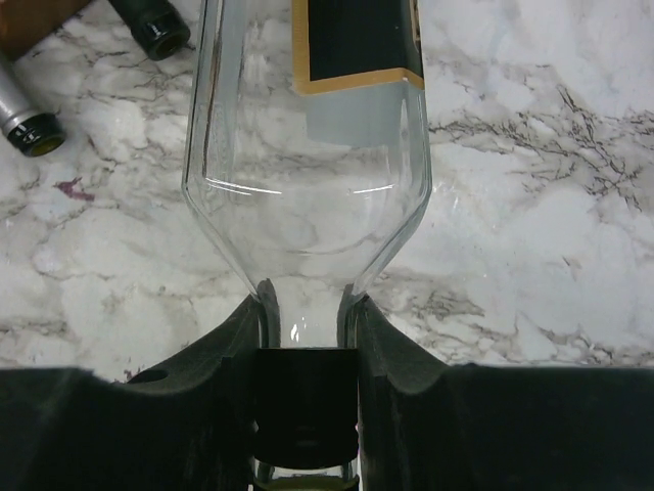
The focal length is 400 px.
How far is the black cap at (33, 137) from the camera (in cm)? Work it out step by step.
Real size ≈ 2.6 cm
Edges: (17, 148), (58, 123)
Size in the image = √((58 − 17)² + (148 − 123)²) = 48 px
Distance = focal length × real size ÷ size in the image = 400 × 2.6 ÷ 48 = 21.7 cm
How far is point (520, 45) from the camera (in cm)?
25.2
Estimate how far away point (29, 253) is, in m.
0.269
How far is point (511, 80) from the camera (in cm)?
25.4
